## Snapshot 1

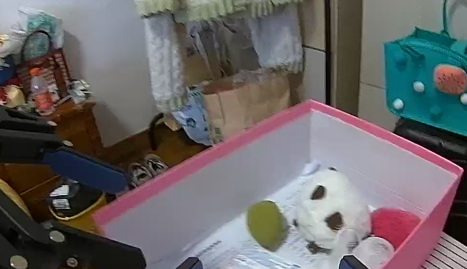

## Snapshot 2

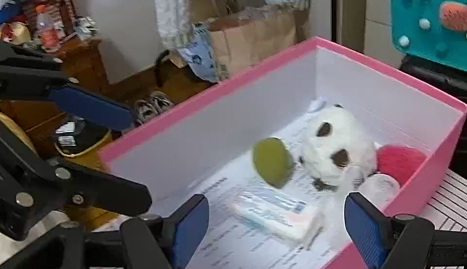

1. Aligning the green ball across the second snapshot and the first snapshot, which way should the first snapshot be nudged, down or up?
Up.
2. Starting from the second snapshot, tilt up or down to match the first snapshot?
Up.
